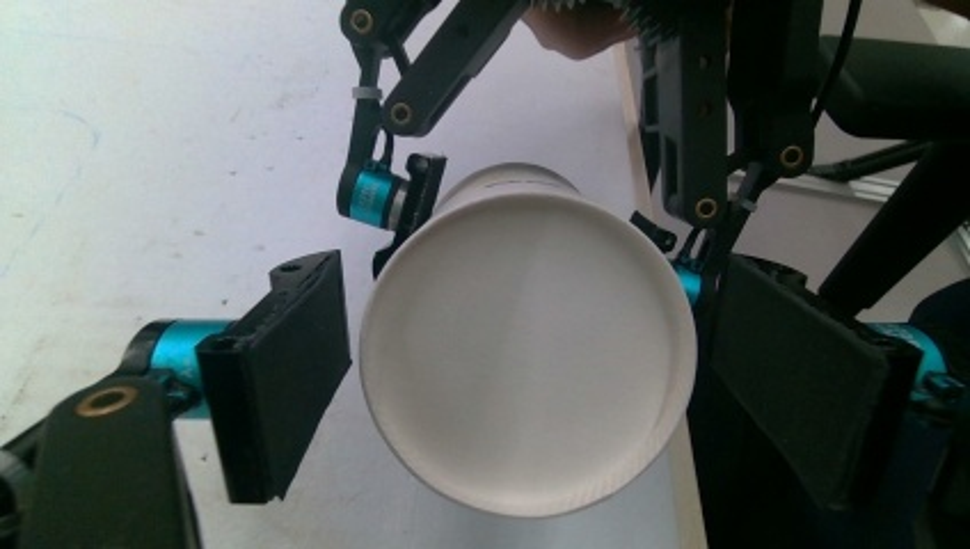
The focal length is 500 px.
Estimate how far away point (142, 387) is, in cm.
6.5
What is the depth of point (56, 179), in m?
0.256
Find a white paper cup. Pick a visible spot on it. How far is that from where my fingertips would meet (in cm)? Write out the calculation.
Where the fingertips would meet: at (527, 307), depth ≈ 11.4 cm
White paper cup: at (529, 348), depth ≈ 8.3 cm
Forward = object depth − fingertip depth = 8.3 − 11.4 = -3.1 cm
Right of the fingertips ≈ -0.2 cm
Down from the fingertips ≈ 0.5 cm
Distance = √(forward² + right² + down²) = √((-3.1)² + (-0.2)² + 0.5²) = 3.1 cm
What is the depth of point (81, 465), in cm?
5.3
